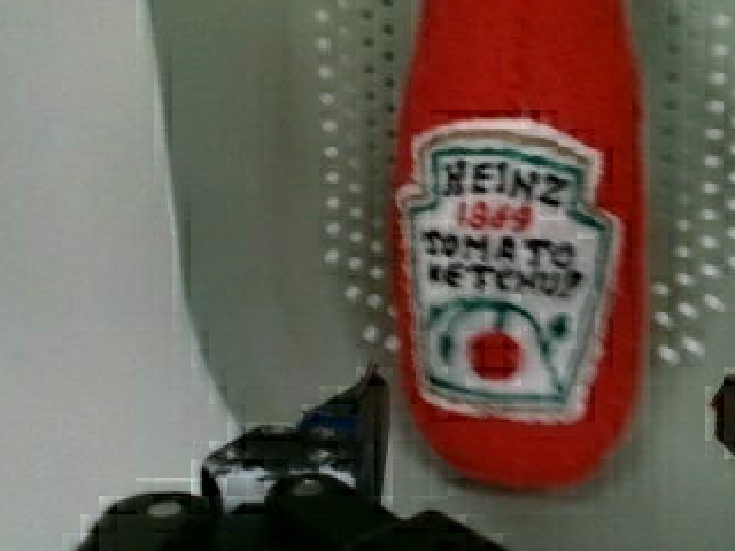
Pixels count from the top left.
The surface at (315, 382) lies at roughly 8.2 inches from the camera.
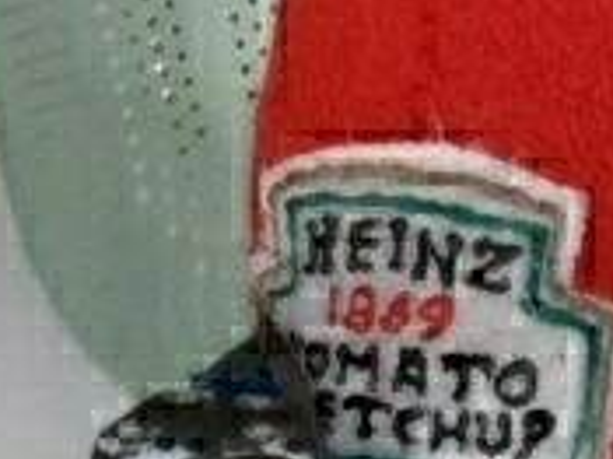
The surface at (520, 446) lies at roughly 5.6 inches from the camera.
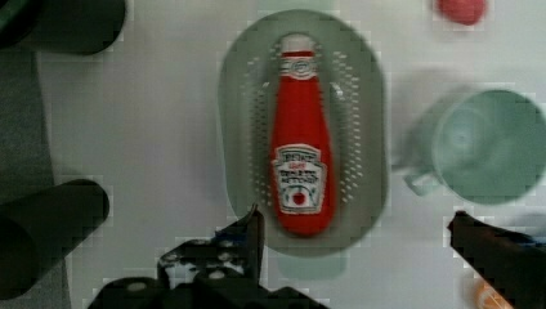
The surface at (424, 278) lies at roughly 16.9 inches from the camera.
